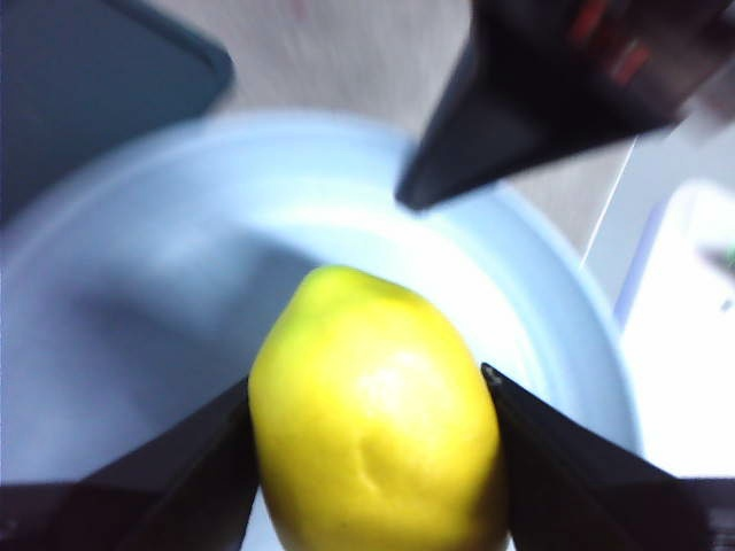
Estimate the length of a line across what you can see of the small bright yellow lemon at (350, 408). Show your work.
Physical size ≈ 4.9 cm
Endpoints: (249, 408), (494, 408)
Size in pixels = 494 − 249 = 245 px
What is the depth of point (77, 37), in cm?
32.7
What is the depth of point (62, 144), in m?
0.30
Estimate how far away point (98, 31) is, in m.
0.33
